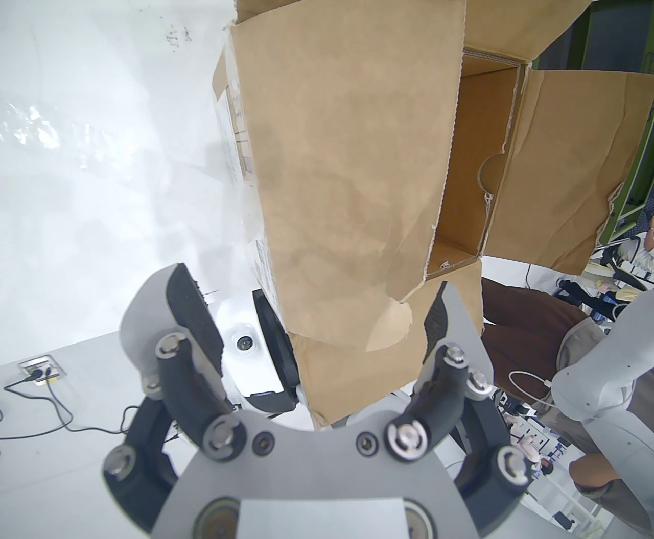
Q: Work out how far point x=65, y=190 is from the camera's viewpoint. Answer in centimetres.
A: 23.8 centimetres
Q: Is the gap between the camera and point x=477, y=364 smaller than 15 centimetres?
A: Yep
Q: Is point x=278, y=38 nearer to the camera than point x=485, y=280, or the other way round?
A: Point x=278, y=38
Q: point x=95, y=237 further than 20 centimetres from cam
A: Yep
Q: What's the distance to point x=468, y=414 from the camera position? Answer in centimetres.
A: 7.8 centimetres
Q: For this image, determine the depth of point x=413, y=315. Answer in centimetres.
A: 29.3 centimetres
